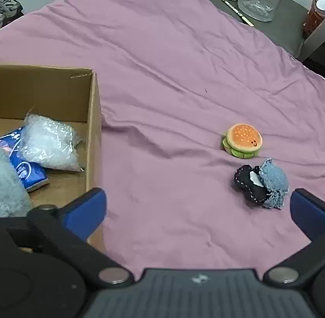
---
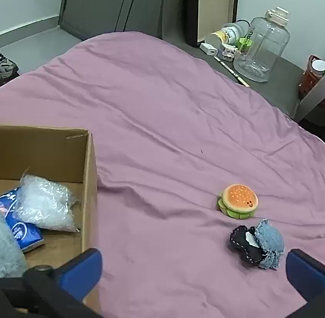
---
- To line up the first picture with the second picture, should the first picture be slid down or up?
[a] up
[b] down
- [b]
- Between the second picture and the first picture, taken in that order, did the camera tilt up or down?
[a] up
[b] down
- [b]
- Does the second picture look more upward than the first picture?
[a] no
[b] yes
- [b]
